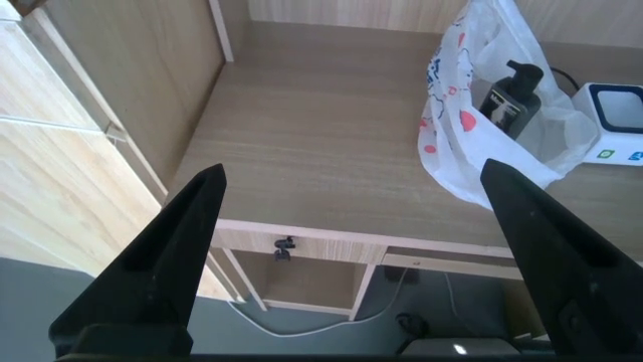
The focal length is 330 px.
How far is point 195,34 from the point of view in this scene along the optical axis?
0.511m

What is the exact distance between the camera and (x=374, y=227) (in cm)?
43.0

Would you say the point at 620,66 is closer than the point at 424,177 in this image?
No

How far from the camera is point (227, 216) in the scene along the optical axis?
0.435 metres

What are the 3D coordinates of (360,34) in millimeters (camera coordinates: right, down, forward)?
(81, -309, 670)

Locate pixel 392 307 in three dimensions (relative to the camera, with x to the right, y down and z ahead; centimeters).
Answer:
(22.9, 37.6, 105.3)

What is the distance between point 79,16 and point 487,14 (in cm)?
52.6

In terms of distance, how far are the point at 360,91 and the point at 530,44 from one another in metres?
0.272

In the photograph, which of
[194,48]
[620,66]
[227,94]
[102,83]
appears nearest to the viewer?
[102,83]

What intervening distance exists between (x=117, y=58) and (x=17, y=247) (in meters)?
0.878

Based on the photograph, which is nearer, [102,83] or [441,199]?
[102,83]

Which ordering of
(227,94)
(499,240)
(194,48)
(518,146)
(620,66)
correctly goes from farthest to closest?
1. (620,66)
2. (227,94)
3. (194,48)
4. (499,240)
5. (518,146)

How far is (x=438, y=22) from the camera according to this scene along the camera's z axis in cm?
65.0

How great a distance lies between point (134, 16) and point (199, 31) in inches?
5.97

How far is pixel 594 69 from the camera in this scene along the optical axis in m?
0.624

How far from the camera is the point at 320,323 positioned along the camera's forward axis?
3.365 feet

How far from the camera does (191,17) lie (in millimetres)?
491

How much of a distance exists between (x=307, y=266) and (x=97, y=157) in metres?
0.699

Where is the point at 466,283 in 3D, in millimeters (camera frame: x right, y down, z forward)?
(484, 313, 1098)

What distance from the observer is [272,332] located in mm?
1011

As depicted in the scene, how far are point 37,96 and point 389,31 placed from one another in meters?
0.590

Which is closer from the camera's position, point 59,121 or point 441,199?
point 59,121

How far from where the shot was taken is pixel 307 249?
526 mm
